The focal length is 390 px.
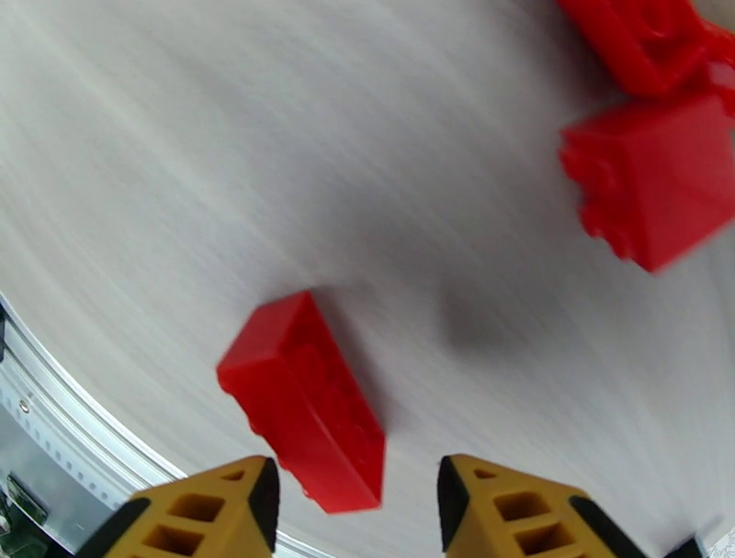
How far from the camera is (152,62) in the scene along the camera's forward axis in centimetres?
8.5

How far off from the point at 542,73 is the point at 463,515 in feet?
0.348

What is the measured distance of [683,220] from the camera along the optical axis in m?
0.060

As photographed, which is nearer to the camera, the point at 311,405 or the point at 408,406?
the point at 311,405

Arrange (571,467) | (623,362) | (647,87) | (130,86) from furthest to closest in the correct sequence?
(571,467), (623,362), (130,86), (647,87)

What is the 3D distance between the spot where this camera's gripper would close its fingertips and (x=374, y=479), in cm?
1.8

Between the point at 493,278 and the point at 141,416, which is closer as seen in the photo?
the point at 493,278

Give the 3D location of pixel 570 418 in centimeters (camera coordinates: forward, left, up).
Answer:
(12.3, -7.7, -5.0)

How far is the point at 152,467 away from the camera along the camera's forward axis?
0.161 meters

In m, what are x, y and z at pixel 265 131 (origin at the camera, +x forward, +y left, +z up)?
(0.093, 0.026, 0.039)

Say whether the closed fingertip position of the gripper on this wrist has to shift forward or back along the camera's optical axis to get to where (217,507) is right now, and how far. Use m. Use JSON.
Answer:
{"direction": "back", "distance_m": 0.022}

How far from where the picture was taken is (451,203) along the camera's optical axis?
0.096 metres

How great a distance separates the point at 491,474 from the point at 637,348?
0.078m

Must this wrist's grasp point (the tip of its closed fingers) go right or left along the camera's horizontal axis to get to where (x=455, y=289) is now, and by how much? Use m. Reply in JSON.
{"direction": "right", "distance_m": 0.023}

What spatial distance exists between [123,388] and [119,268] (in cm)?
6.0

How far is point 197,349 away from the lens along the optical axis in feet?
0.405

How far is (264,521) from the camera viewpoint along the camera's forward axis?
0.243 ft

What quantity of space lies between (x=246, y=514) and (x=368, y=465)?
0.162 ft

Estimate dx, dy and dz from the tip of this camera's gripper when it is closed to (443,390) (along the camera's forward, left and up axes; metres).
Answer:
(0.031, -0.023, 0.014)

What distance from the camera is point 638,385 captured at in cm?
11.5

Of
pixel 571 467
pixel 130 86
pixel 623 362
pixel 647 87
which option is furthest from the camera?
pixel 571 467

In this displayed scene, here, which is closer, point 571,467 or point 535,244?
point 535,244

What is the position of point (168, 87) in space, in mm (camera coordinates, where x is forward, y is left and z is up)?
(88, 56, 56)

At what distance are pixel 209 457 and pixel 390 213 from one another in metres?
0.131

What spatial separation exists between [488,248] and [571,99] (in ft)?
0.157

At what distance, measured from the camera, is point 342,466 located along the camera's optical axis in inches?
3.76

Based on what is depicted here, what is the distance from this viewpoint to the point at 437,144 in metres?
0.091
